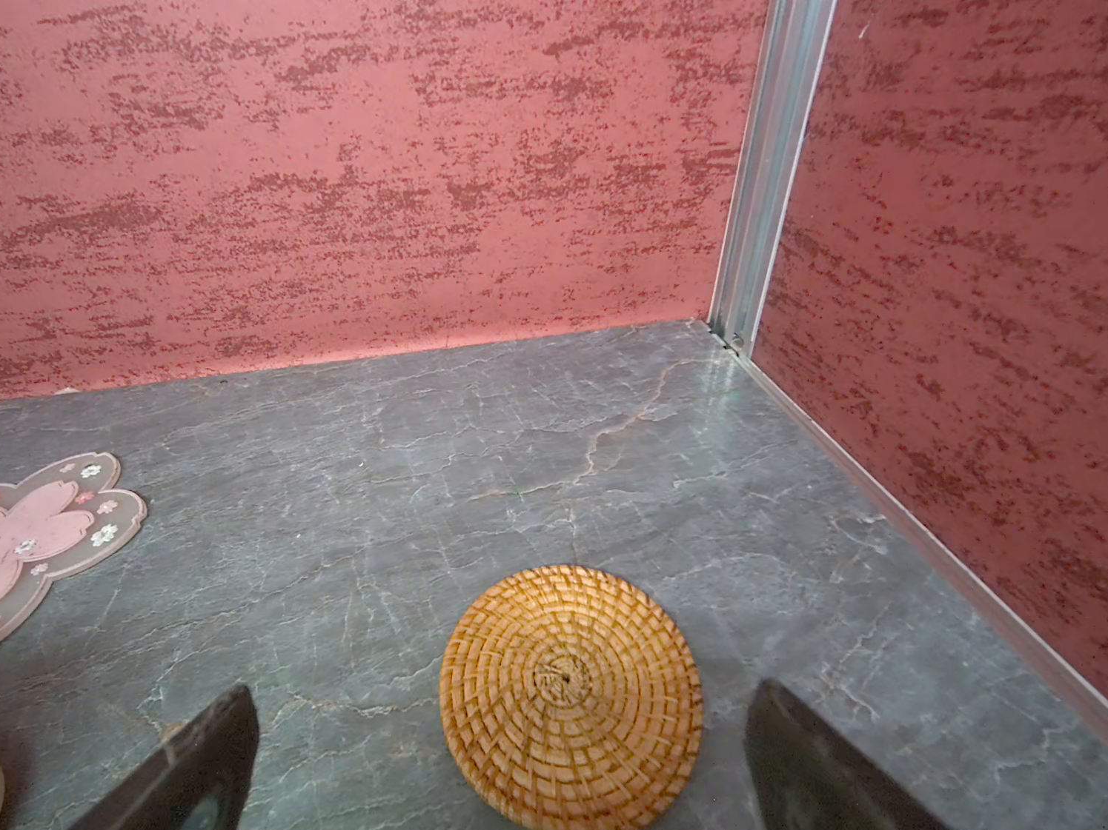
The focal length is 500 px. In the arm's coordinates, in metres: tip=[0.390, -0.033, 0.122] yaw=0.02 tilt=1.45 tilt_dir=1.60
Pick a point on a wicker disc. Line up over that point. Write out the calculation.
Wicker disc: at (567, 701)
Where the gripper would land: below the image
Offset right in the image: about 0.020 m
Offset up in the image: about 0.062 m
Image right, in the arm's axes = (cos(yaw), sin(yaw)) = (cos(0.02), sin(0.02)) = (1.000, 0.020)
Image up, in the arm's axes = (-sin(yaw), cos(yaw)) = (-0.020, 1.000)
Move = offset right * image right + offset up * image up = 0.020 * (1.000, 0.020) + 0.062 * (-0.020, 1.000) = (0.019, 0.062) m
New position = tip + move = (0.390, -0.033) + (0.019, 0.062) = (0.409, 0.029) m
Length of the move = sqrt(0.019^2 + 0.062^2) = 0.065 m
Lined up before moving (within 0.02 m)? 0.065 >= 0.02, so no
